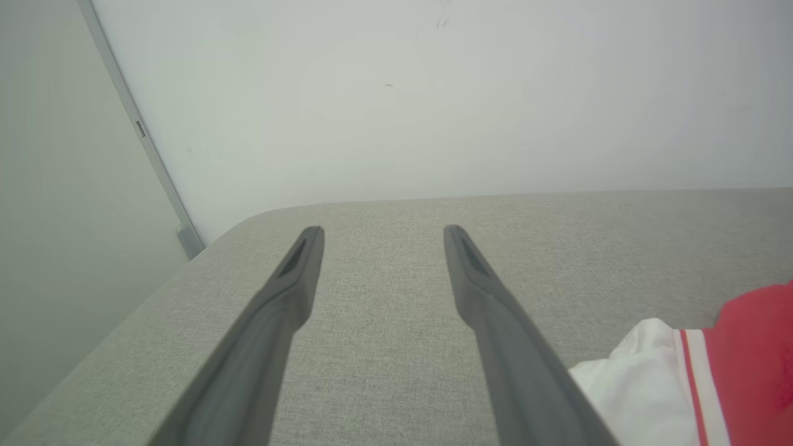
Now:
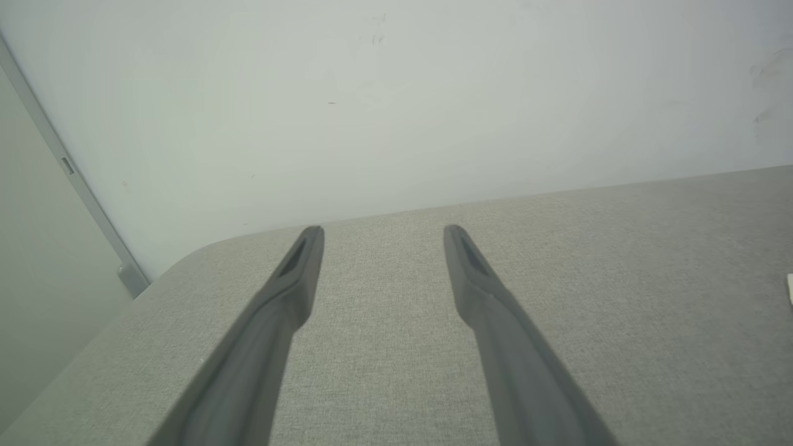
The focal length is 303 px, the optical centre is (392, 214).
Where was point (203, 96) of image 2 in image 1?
[269, 71]
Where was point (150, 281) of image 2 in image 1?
[204, 245]
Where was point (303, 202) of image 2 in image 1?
[351, 180]
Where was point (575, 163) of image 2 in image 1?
[633, 164]
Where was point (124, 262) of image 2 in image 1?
[182, 223]
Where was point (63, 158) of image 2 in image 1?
[137, 122]
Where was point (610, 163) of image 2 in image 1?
[672, 167]
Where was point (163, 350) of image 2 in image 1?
[231, 299]
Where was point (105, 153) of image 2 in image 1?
[175, 120]
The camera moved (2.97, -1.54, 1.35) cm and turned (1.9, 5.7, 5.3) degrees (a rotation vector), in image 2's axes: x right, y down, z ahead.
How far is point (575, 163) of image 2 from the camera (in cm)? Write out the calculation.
Same point in image 1: (633, 164)
Lens distortion: too large to triangulate
Depth: about 62.2 cm
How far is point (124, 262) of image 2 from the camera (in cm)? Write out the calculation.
Same point in image 1: (182, 223)
Lens distortion: too large to triangulate
Depth: about 74.9 cm
